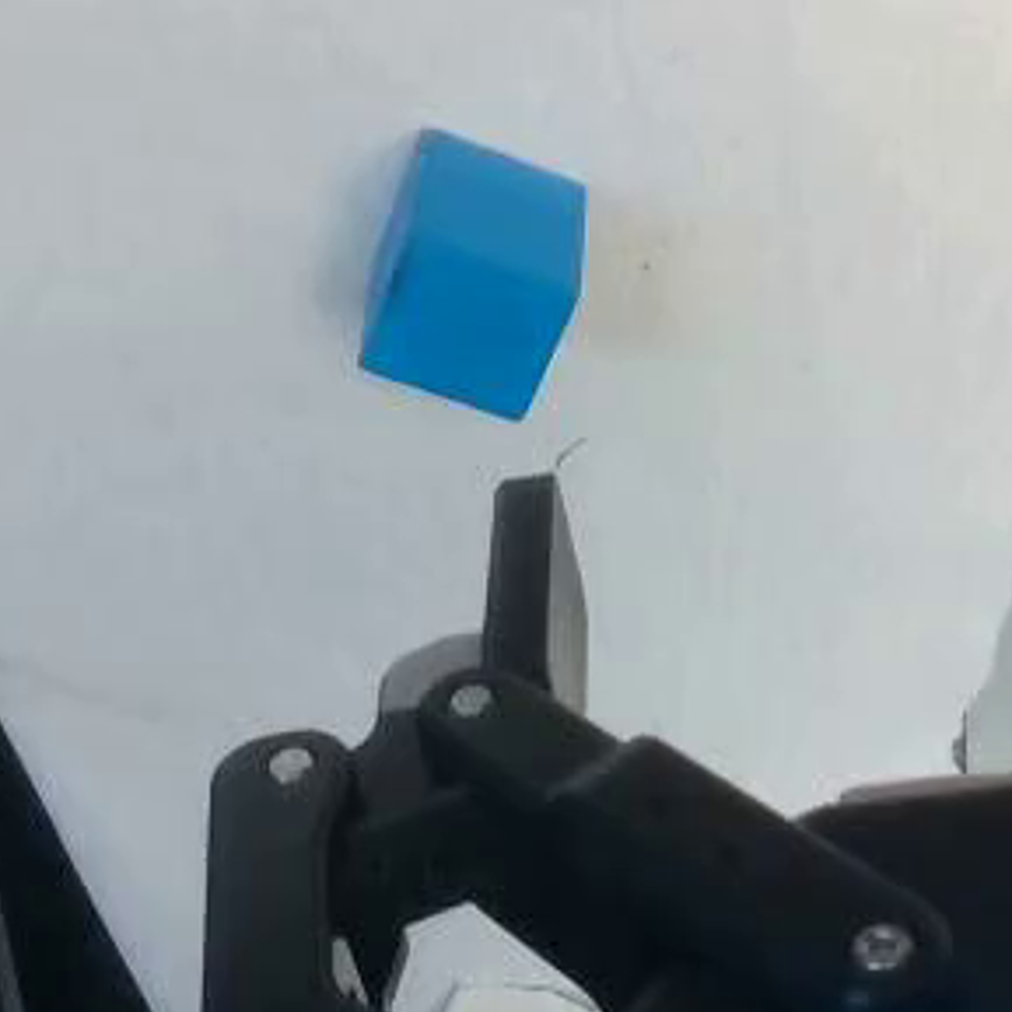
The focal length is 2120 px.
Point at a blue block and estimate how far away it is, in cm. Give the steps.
Pixel: (474, 281)
Endpoints: (436, 394), (516, 162)
Apparent span = sqrt((516 - 436)^2 + (394 - 162)^2) = 245 px
Actual span ≈ 6.7 cm
Depth = focal length * actual span / apparent span = 2120 * 6.7 / 245 = 58.0 cm
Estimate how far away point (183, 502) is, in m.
0.691
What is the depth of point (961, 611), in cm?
71.1
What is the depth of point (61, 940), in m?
1.722
